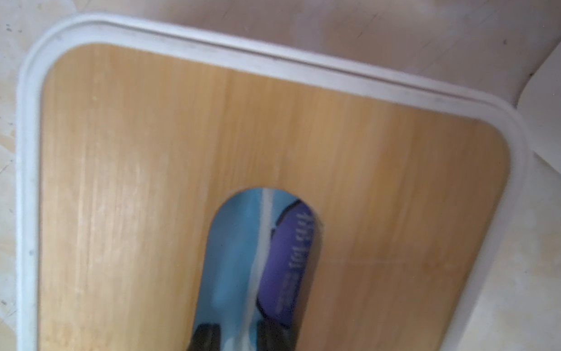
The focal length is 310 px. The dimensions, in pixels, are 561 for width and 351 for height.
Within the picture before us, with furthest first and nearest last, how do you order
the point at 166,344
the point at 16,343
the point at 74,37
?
the point at 16,343
the point at 166,344
the point at 74,37

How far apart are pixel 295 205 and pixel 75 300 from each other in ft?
0.21

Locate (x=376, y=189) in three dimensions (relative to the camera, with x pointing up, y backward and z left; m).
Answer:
(-0.003, -0.082, -0.023)

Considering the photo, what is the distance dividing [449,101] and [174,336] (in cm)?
9.0

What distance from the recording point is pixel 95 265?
0.07 meters

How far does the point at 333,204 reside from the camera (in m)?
0.08

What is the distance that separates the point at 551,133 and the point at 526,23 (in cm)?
4.7

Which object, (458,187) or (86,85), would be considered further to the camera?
(458,187)

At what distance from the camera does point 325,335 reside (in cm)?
9.1

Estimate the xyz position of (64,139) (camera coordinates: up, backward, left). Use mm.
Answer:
(8, -64, 50)

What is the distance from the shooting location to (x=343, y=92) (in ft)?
0.24

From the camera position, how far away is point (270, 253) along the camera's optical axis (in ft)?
0.28

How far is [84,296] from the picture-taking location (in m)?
0.07

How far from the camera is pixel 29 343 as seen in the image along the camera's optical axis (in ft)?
0.25

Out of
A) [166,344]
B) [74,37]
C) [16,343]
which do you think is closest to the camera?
[74,37]

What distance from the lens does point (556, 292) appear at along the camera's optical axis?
18.1 centimetres

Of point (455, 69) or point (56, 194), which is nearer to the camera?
point (56, 194)

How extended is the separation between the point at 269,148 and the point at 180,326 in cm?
5.3

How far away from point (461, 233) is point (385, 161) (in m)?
0.03

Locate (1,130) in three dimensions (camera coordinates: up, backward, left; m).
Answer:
(0.017, -0.111, 0.117)

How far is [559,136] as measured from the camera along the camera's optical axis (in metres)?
0.15

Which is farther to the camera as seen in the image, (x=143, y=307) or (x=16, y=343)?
(x=16, y=343)
